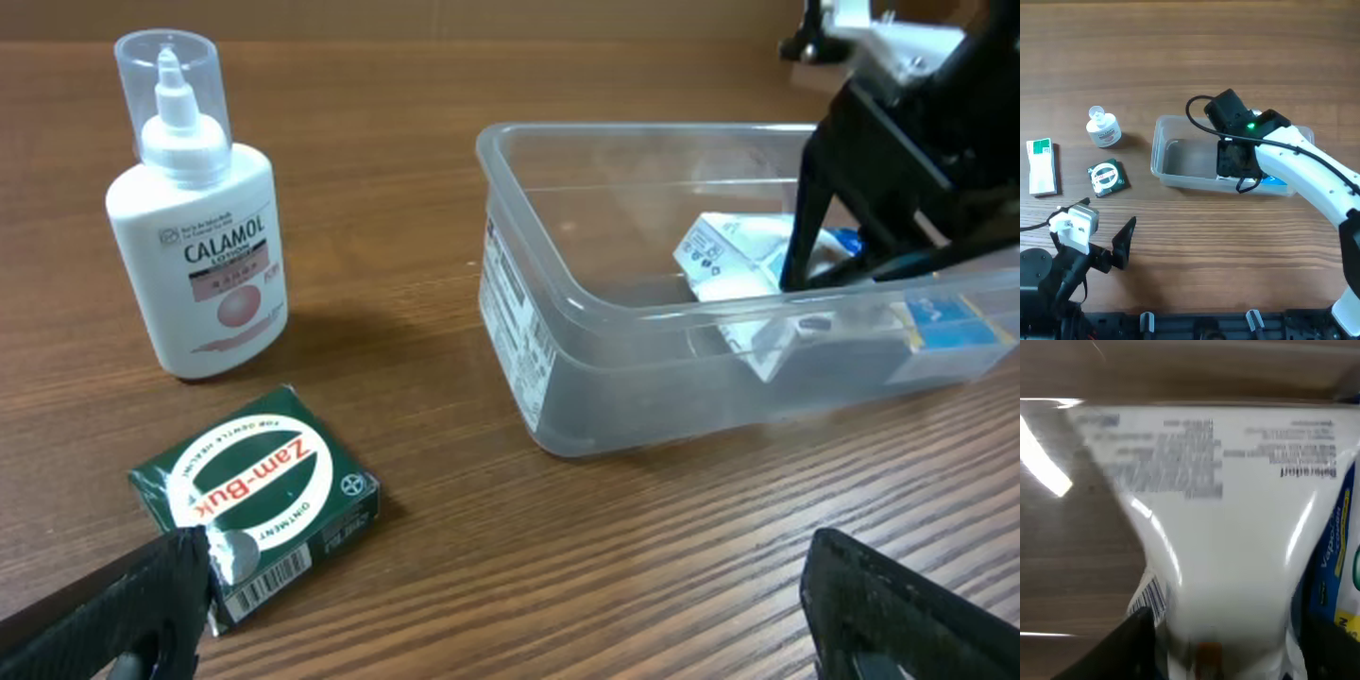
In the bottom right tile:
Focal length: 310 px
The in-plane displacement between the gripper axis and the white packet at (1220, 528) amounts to 0.4 centimeters left and 3.4 centimeters up.
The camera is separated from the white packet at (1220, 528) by 7.8 centimeters.
